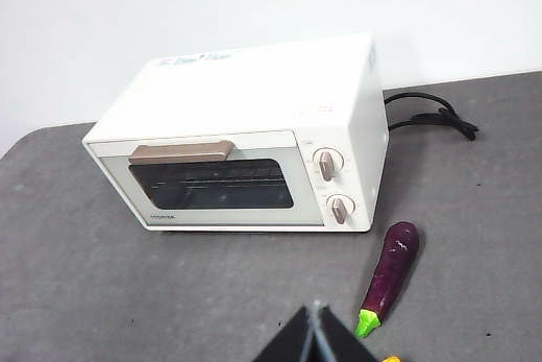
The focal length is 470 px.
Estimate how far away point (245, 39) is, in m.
0.870
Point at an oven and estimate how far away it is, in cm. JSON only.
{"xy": [247, 134], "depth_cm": 54.7}
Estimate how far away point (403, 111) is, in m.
0.847
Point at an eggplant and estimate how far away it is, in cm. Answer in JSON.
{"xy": [389, 275], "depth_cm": 56.5}
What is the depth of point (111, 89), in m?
0.993
